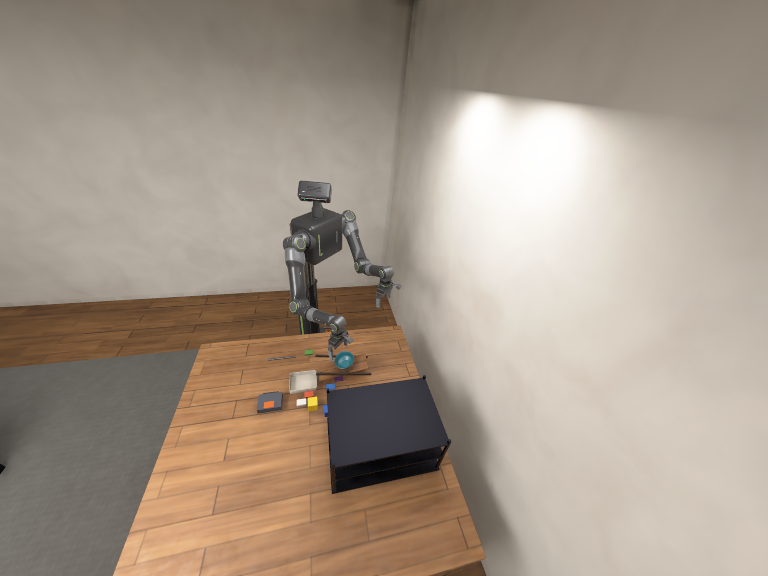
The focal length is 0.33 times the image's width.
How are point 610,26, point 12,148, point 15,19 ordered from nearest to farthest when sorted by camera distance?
1. point 610,26
2. point 15,19
3. point 12,148

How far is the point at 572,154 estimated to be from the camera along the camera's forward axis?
0.91m

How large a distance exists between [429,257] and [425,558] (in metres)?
1.66

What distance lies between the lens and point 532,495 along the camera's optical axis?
1186mm

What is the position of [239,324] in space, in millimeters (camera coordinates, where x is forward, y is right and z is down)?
(2946, -1526, 386)

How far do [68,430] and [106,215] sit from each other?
1795mm

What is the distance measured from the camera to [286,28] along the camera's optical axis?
206.9 centimetres

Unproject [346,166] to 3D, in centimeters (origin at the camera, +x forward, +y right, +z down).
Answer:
(274.1, -36.9, -119.4)

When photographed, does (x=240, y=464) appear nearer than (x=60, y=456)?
Yes

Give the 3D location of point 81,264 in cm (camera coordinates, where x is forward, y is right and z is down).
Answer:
(276.1, -299.5, -23.3)

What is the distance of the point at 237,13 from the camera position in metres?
1.97

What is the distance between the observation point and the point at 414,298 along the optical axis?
2.52 m

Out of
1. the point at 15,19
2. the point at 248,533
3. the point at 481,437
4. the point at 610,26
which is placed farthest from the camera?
the point at 15,19

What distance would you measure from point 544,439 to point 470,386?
1.812 ft

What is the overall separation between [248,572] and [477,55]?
7.850ft

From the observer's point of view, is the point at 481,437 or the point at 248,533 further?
the point at 481,437

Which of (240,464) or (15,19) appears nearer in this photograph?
(240,464)

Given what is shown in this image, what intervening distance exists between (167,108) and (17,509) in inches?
110.17

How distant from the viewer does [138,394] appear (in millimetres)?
2235

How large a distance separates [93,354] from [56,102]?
2.02 m

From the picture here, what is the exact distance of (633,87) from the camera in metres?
0.73

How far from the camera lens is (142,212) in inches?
102.36

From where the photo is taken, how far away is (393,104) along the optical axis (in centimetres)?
251.0
